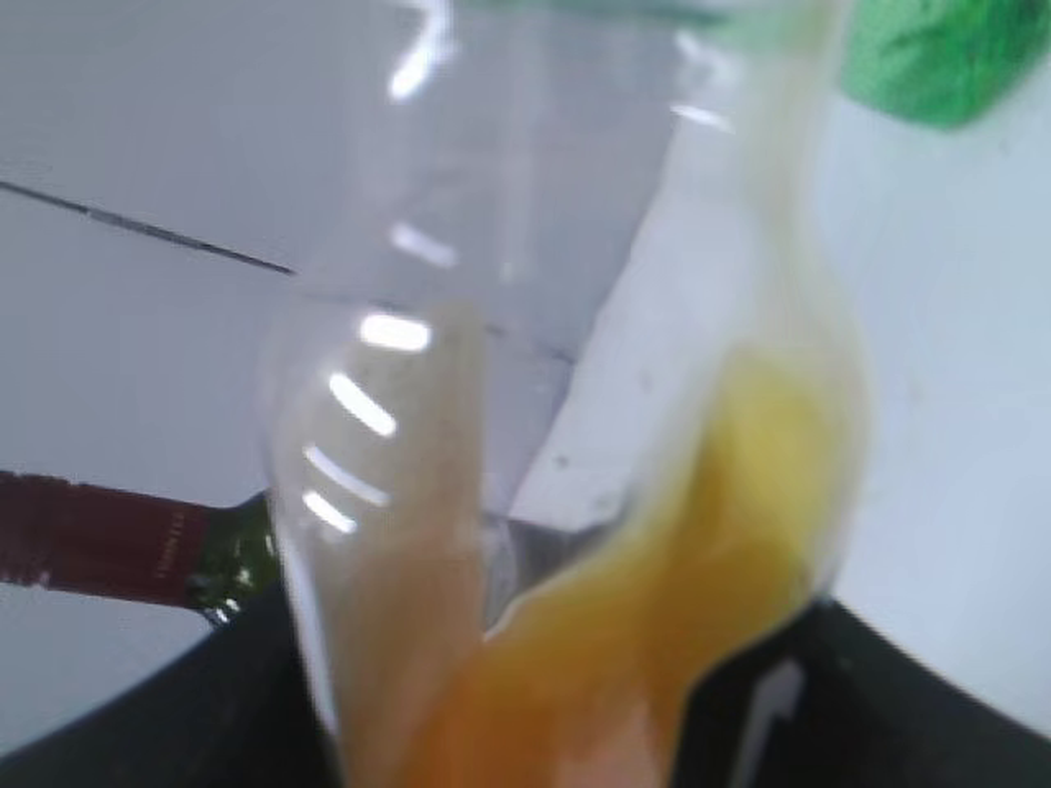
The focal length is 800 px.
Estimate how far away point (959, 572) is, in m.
0.212
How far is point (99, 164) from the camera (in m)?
0.326
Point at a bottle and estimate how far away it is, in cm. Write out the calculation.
Position in the image: (71, 537)
Endpoints: (132, 599), (141, 495)
Apparent size = √((141 − 132)² + (599 − 495)²) = 104 px
Real size ≈ 2.8 cm
Depth = focal length × real size / apparent size = 800 × 2.8 / 104 = 21.5 cm
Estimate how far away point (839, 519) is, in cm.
24.9
